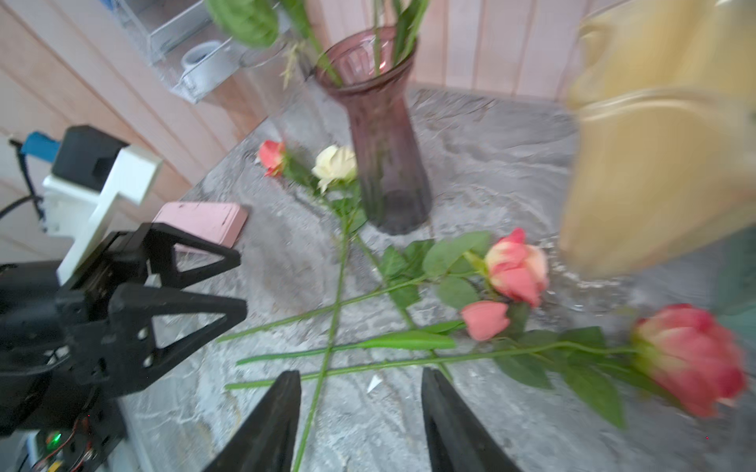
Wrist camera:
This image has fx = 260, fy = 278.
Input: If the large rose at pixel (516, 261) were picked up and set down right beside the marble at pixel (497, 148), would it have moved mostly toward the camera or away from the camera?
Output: Away from the camera
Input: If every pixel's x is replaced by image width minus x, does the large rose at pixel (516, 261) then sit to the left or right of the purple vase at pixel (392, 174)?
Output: Left
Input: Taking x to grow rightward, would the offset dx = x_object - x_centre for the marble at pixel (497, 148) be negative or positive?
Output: Positive
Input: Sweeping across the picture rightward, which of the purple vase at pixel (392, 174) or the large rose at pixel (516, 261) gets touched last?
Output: The large rose
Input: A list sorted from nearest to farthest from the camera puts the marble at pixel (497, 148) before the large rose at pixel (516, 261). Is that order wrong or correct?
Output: Wrong
